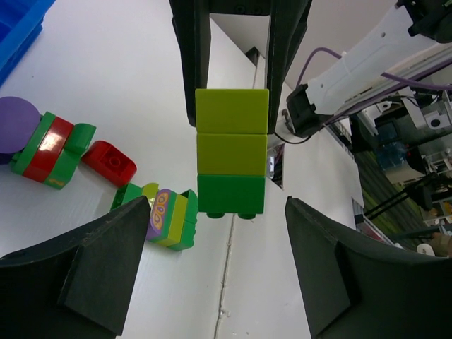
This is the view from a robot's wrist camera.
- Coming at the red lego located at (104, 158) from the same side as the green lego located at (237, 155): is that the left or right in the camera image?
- right
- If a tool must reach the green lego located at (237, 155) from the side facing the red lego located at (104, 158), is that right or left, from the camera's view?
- left
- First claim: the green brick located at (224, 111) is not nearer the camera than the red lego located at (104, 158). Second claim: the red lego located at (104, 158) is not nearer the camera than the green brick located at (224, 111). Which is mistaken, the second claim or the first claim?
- the first claim
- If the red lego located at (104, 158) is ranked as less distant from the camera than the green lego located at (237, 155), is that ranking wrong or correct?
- wrong
